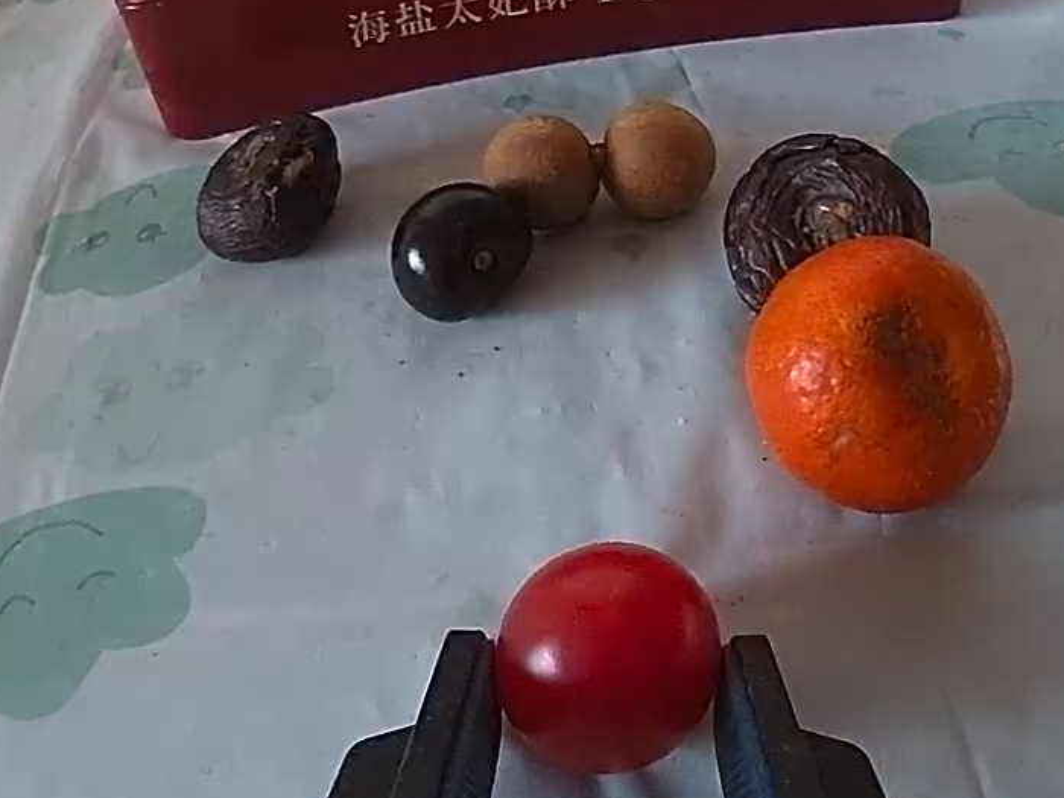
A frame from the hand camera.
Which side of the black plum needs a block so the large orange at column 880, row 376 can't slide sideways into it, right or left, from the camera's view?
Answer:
Right
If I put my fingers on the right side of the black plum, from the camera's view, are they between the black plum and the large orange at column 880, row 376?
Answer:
Yes
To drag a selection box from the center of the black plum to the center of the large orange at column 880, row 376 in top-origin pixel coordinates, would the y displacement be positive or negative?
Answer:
Positive
